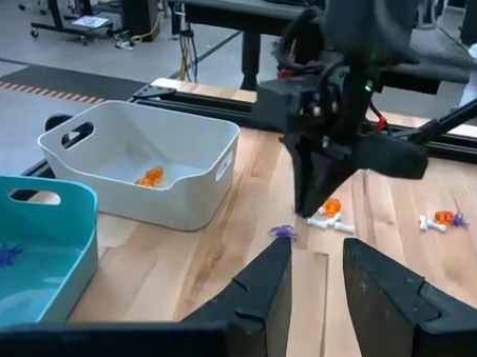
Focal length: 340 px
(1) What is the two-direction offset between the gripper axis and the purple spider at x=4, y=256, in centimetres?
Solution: Left: 28.3 centimetres, then down: 11.3 centimetres.
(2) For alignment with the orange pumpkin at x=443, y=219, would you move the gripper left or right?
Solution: Right.
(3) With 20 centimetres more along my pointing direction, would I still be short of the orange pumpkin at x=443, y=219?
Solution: Yes.
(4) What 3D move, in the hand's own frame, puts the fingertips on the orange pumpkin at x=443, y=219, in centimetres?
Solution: Right: 19.3 centimetres, then down: 13.0 centimetres, then forward: 31.2 centimetres.
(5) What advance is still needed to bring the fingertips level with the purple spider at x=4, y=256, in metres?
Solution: Approximately 0.187 metres.
